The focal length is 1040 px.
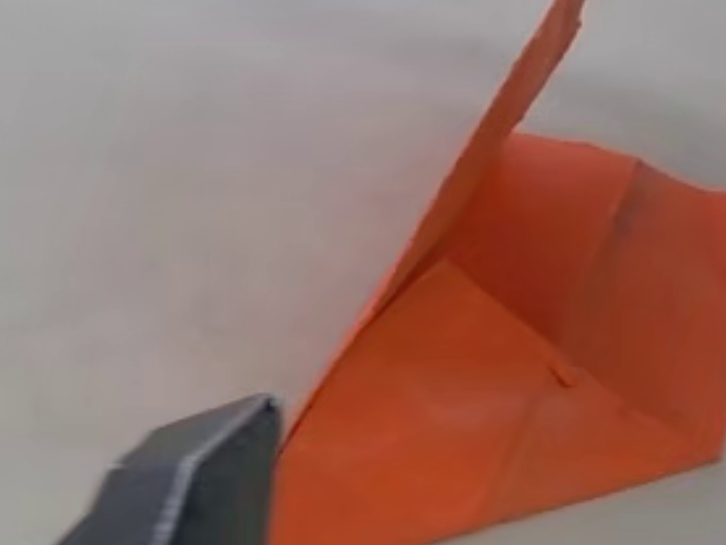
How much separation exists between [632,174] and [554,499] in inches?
3.55

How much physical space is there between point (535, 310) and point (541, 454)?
3.3 cm

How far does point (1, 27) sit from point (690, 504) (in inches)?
7.75

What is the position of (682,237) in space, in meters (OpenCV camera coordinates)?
(0.068, -0.008, 0.216)

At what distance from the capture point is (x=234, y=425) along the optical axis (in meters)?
0.087

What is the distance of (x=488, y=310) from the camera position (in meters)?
0.192

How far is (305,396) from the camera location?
0.587 feet

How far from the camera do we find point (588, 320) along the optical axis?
0.194m

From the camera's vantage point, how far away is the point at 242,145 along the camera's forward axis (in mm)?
233

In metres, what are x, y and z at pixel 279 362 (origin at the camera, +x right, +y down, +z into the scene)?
(-0.014, 0.016, 0.183)

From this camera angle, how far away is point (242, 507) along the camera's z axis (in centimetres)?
8.3

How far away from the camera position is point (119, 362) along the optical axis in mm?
182

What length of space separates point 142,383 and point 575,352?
77 mm

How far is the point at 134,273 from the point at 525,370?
0.247 ft

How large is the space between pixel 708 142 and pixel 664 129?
11 millimetres

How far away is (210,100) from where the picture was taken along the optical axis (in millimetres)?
245

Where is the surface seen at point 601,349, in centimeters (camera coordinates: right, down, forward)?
(4.4, 1.4, 18.9)

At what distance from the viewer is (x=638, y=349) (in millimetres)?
191
